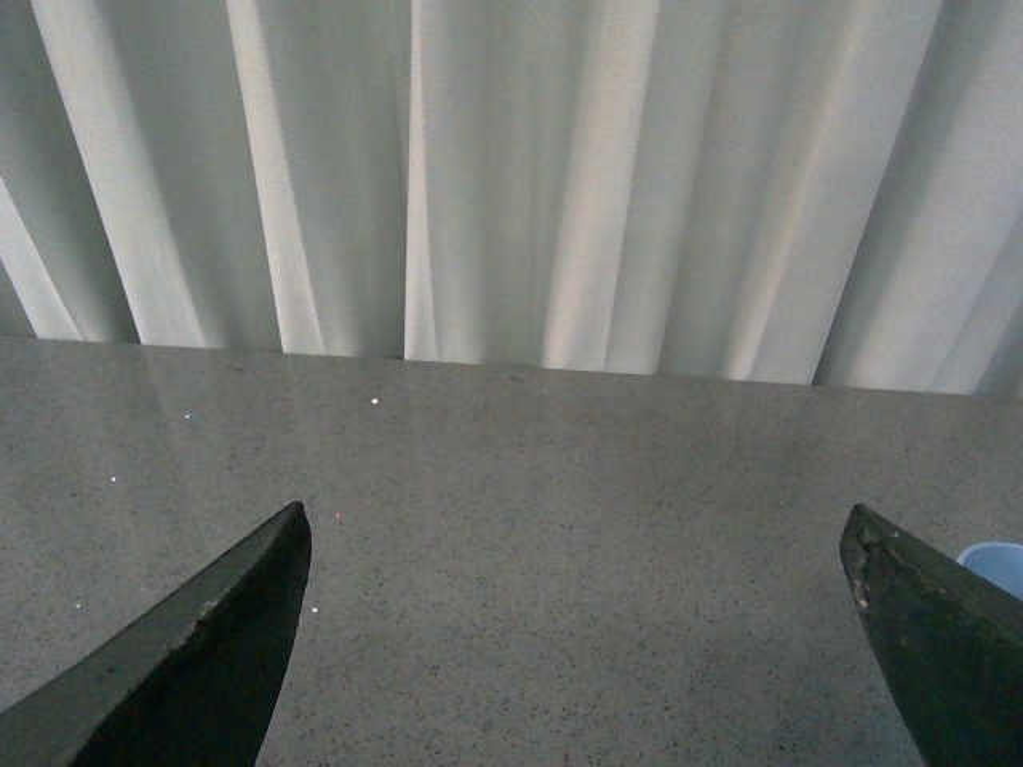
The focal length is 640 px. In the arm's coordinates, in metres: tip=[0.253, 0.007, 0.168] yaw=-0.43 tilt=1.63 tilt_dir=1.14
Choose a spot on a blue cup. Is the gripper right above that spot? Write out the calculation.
Blue cup: at (995, 563)
Going straight down, the gripper lands: below the picture
Error right in the picture ≈ 0.258 m
Error up in the picture ≈ 0.180 m
Picture right, in the arm's axes = (cos(yaw), sin(yaw)) = (cos(-0.43), sin(-0.43)) = (0.909, -0.417)
Picture up, in the arm's axes = (-sin(yaw), cos(yaw)) = (0.417, 0.909)
Move = error right × picture right + error up × picture up = 0.258 × (0.909, -0.417) + 0.180 × (0.417, 0.909) = (0.310, 0.056) m
Goal = tip + move = (0.253, 0.007) + (0.310, 0.056) = (0.563, 0.063) m
Distance to move = √(0.310² + 0.056²) = 0.315 m
Lined up (within 0.02 m)? 0.315 ≥ 0.02, so no
